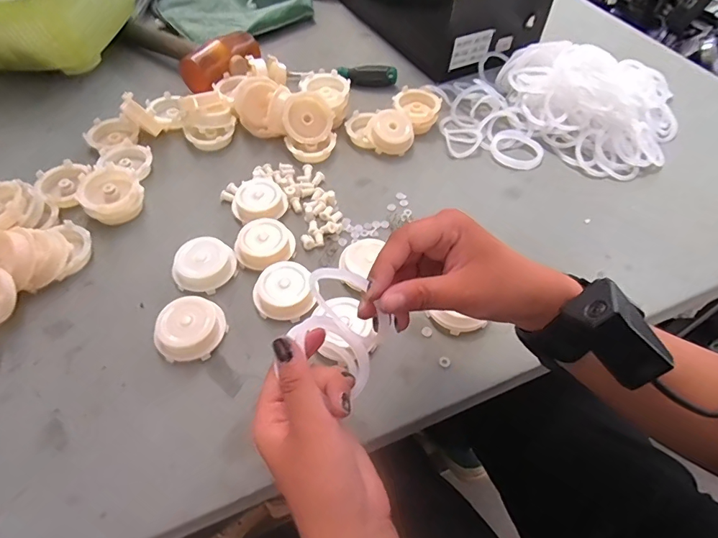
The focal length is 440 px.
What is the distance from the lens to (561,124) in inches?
20.88

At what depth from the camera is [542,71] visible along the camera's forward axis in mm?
553

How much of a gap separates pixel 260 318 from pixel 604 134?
46.0cm

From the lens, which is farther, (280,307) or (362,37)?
(362,37)

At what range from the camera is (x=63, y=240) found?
40.6 centimetres

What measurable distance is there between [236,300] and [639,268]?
1.291ft

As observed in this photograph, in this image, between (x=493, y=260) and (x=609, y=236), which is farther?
(x=609, y=236)

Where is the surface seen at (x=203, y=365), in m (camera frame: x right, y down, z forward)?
(-0.130, 0.080, 0.362)

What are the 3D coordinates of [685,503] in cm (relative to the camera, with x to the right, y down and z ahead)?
(29.1, 21.0, 38.9)

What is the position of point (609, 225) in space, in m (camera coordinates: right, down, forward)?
(0.269, -0.047, 0.468)

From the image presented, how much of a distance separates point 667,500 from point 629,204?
0.980ft

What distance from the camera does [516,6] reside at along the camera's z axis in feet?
2.171

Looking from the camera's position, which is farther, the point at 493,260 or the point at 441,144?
the point at 441,144

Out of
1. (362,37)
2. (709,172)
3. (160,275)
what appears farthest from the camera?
(362,37)

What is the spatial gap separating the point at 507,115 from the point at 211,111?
37.1 centimetres

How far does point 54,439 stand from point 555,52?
2.211 ft

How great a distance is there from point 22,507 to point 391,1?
79.5cm

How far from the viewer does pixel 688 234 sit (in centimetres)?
46.5

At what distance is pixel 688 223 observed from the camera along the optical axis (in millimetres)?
475

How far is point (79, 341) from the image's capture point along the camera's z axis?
1.216ft

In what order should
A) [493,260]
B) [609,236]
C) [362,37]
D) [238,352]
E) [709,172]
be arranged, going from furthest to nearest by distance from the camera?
[362,37] → [709,172] → [609,236] → [238,352] → [493,260]

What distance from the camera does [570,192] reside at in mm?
500

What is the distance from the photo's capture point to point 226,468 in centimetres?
32.1
